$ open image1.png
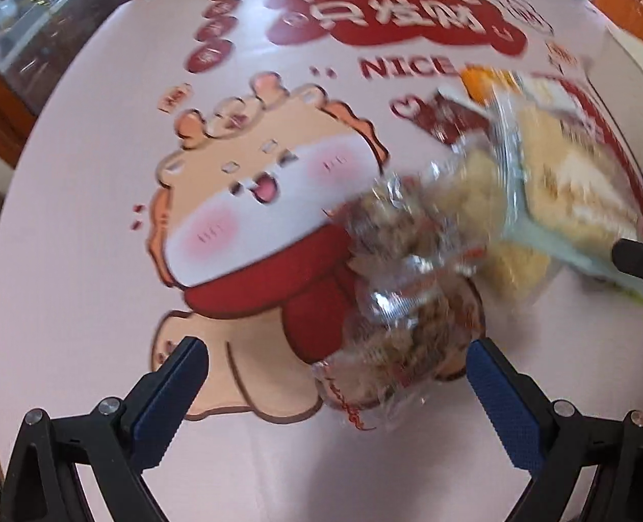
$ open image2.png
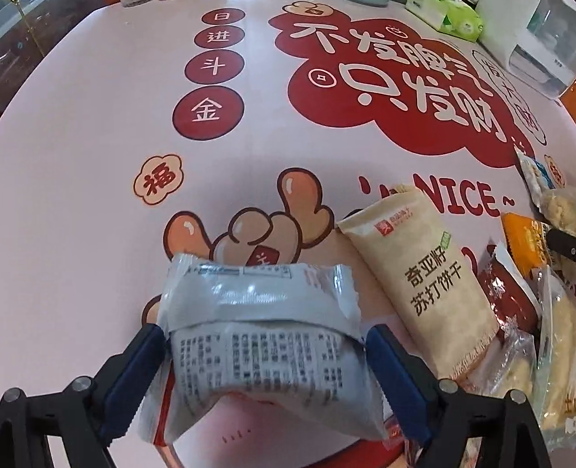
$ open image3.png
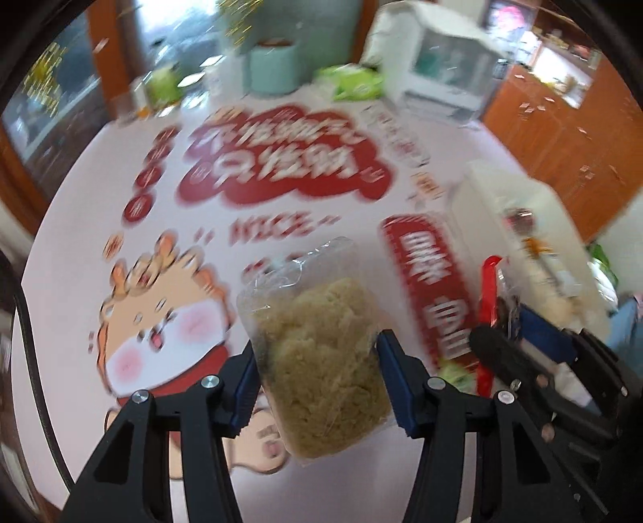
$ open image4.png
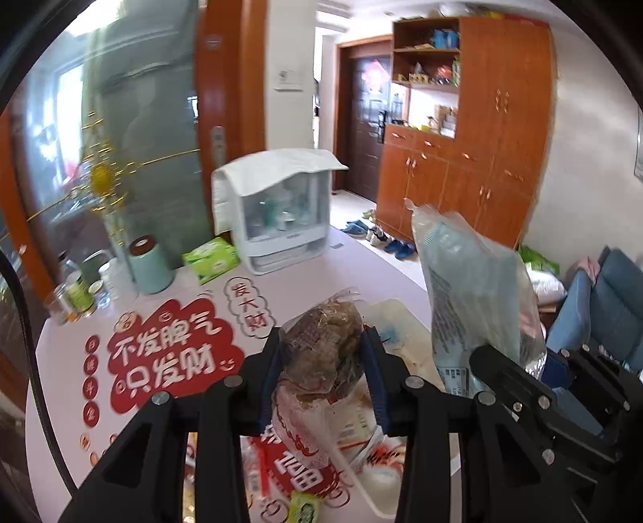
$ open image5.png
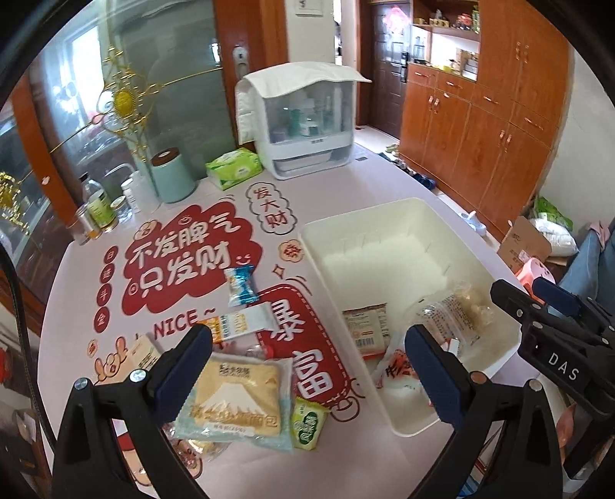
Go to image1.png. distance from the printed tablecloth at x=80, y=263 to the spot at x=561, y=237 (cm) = 32.1
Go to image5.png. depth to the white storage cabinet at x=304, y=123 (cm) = 49.3
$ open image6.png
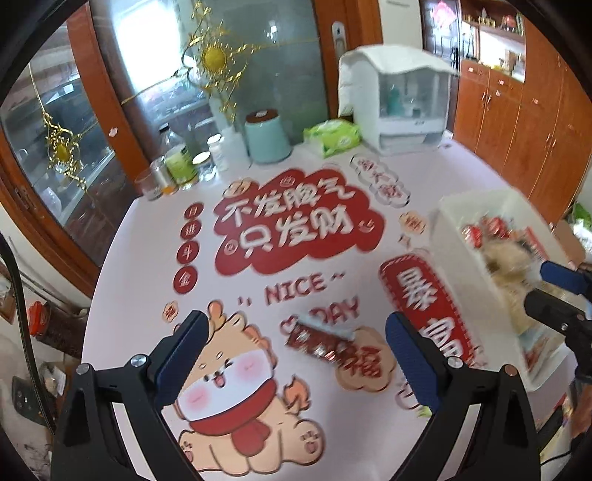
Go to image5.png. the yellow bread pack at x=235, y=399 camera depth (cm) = 22.5
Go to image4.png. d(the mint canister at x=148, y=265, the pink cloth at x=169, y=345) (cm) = 21.3
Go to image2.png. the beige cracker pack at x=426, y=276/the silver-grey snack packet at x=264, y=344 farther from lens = beige cracker pack
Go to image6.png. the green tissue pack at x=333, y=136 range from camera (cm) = 51.1
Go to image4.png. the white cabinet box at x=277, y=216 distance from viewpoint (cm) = 56.7
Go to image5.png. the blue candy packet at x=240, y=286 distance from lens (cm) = 35.4
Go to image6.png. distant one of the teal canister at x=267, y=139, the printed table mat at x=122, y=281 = teal canister
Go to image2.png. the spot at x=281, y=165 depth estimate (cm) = 16.9
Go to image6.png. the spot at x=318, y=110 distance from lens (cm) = 58.5
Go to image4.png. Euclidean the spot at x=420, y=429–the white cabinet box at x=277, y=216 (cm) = 55.7
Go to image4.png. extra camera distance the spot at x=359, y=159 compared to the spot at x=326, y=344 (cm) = 277.4
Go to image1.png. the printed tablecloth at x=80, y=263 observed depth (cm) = 19.3
